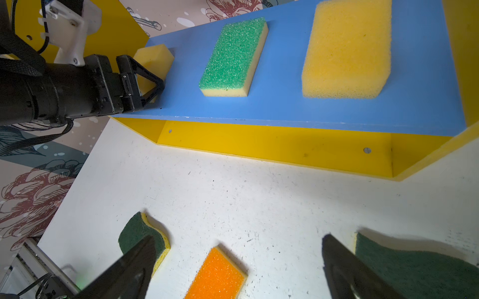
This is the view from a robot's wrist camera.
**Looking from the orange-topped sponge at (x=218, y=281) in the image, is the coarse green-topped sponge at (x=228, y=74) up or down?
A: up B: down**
A

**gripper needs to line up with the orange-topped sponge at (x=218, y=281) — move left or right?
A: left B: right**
A

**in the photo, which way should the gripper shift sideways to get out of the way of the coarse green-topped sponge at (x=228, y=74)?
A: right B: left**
A

